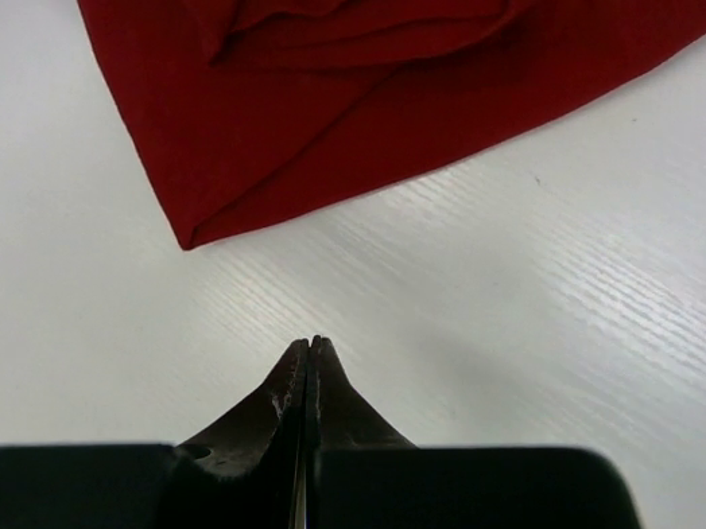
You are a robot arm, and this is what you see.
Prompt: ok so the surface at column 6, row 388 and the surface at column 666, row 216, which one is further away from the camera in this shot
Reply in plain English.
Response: The surface at column 6, row 388 lies farther out.

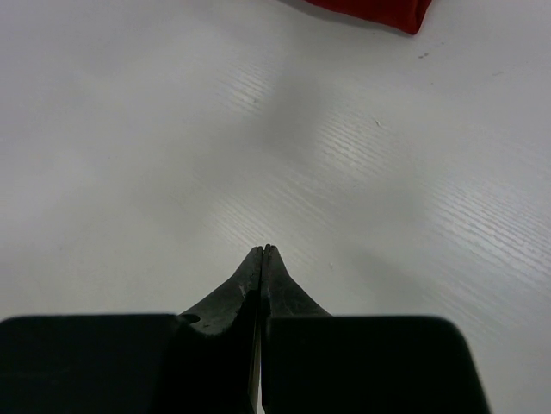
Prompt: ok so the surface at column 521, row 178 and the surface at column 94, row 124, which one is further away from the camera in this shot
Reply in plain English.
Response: The surface at column 94, row 124 lies farther out.

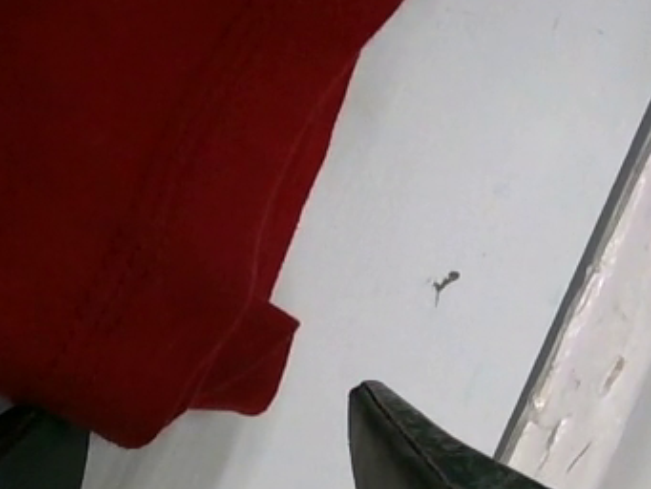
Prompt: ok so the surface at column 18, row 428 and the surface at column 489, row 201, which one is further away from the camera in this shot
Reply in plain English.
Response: The surface at column 489, row 201 lies farther out.

